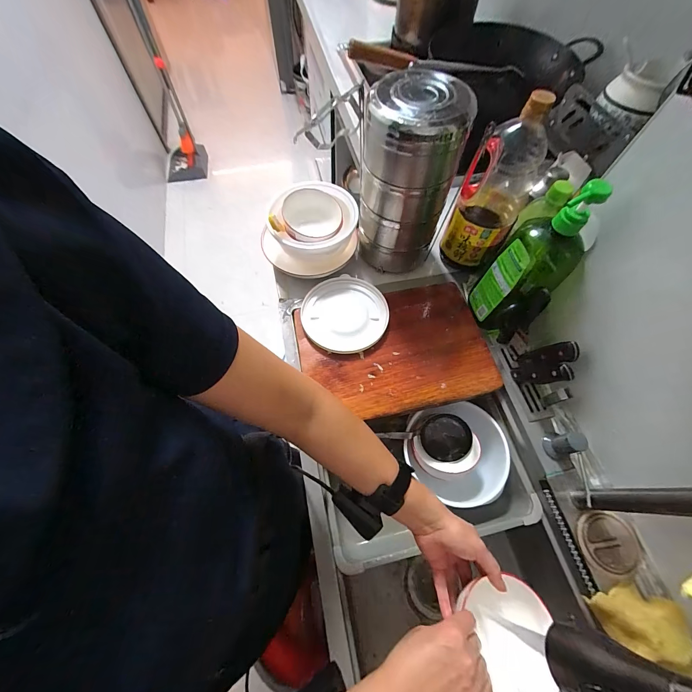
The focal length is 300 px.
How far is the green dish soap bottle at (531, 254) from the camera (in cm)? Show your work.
Endpoints: (476, 320), (611, 185)
Actual span ≈ 29.7 cm
Span in pixels = √((611 - 476)² + (320 - 185)²) = 191 px
Depth = focal length × actual span / span in pixels = 300 × 29.7 / 191 = 46.6 cm
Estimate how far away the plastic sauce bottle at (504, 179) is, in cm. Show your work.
Endpoints: (539, 89), (461, 268)
Actual span ≈ 34.4 cm
Span in pixels = √((539 - 461)² + (268 - 89)²) = 195 px
Depth = focal length × actual span / span in pixels = 300 × 34.4 / 195 = 52.9 cm
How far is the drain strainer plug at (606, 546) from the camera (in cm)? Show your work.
Endpoints: (612, 513), (613, 581)
Actual span ≈ 9.5 cm
Span in pixels = √((613 - 612)² + (581 - 513)²) = 68 px
Depth = focal length × actual span / span in pixels = 300 × 9.5 / 68 = 41.9 cm
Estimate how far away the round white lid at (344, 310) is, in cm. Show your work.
Endpoints: (299, 315), (389, 315)
Actual span ≈ 17.3 cm
Span in pixels = 389 - 299 = 90 px
Depth = focal length × actual span / span in pixels = 300 × 17.3 / 90 = 57.7 cm
